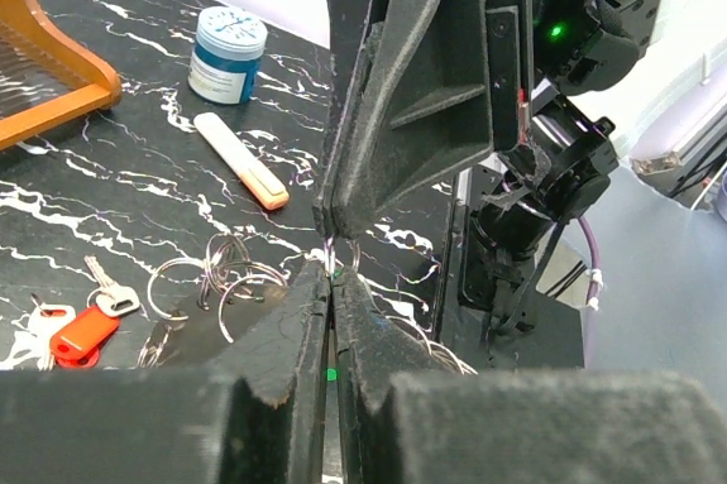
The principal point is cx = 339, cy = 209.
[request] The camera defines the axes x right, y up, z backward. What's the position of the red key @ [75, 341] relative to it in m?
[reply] -0.153, -0.077, -0.314
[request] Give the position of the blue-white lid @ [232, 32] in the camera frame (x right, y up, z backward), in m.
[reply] -0.098, 0.162, -0.500
